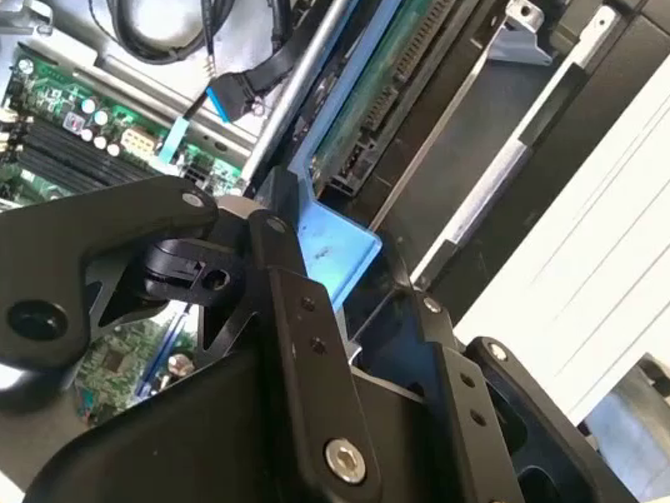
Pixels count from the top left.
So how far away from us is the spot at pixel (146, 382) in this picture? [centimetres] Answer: 38.5
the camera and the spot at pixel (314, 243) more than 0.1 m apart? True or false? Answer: True.
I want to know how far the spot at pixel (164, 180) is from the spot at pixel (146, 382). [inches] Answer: 12.8
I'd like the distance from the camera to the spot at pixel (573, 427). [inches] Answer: 4.1
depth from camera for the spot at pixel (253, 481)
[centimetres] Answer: 6.4
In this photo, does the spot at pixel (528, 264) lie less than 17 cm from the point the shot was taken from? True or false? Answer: False.
